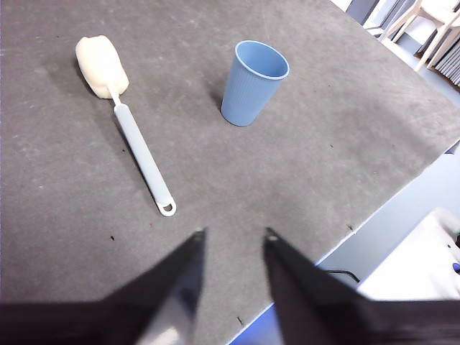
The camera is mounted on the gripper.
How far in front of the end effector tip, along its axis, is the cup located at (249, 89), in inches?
13.8 in
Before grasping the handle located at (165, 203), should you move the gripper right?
no
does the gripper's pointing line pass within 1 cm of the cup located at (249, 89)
no
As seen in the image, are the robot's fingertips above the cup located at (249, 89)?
no
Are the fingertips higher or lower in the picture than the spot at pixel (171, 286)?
higher
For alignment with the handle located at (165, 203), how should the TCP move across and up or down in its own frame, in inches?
left: 3.2 in, then down: 3.7 in
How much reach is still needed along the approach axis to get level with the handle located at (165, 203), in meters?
0.231 m
